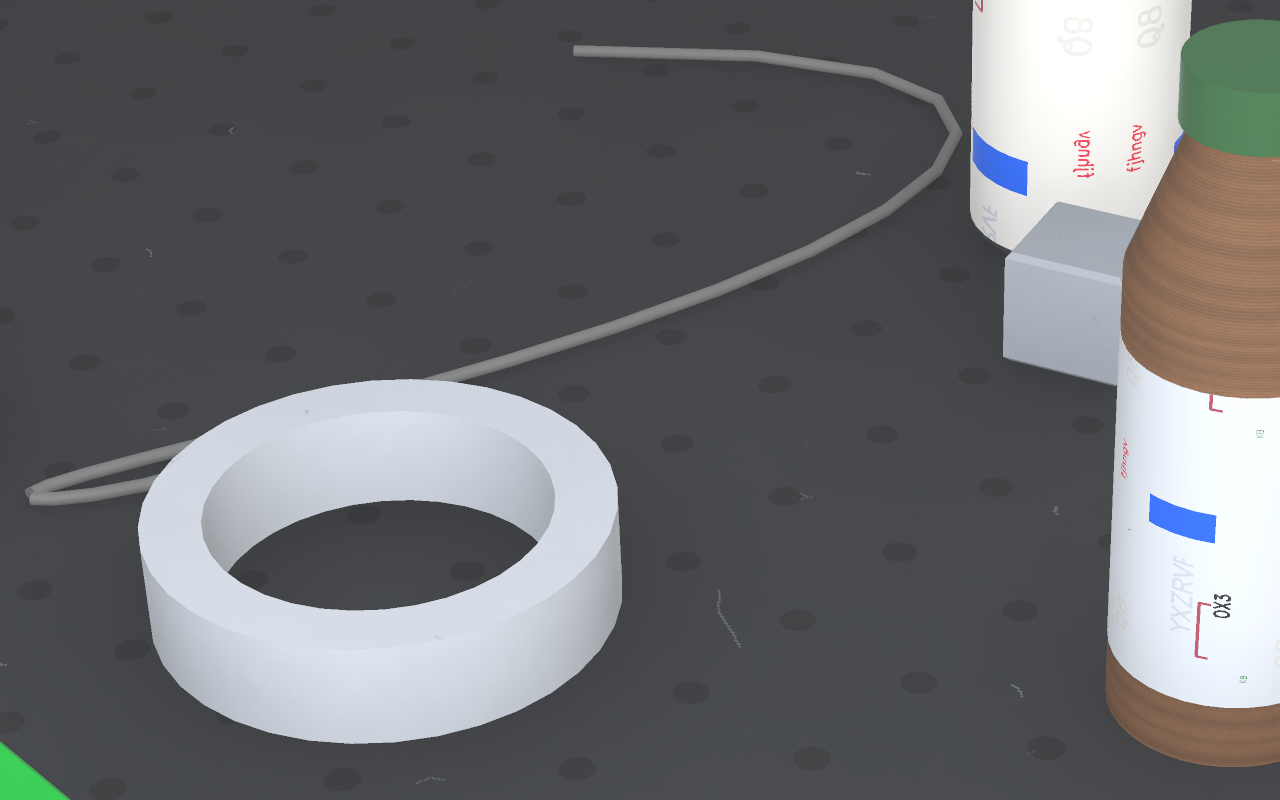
<question>distance from camera to point (821, 77)?
(A) 0.957 m
(B) 0.648 m
(C) 1.413 m</question>
<answer>A</answer>
<question>How far does the cube at (1068, 293) lie from the point of view of this shot?
(A) 0.447 m
(B) 0.809 m
(C) 2.643 m
(D) 1.462 m</question>
<answer>B</answer>
<question>How much depth separates point (197, 452) from point (637, 136)?
(A) 0.168 m
(B) 0.278 m</question>
<answer>A</answer>
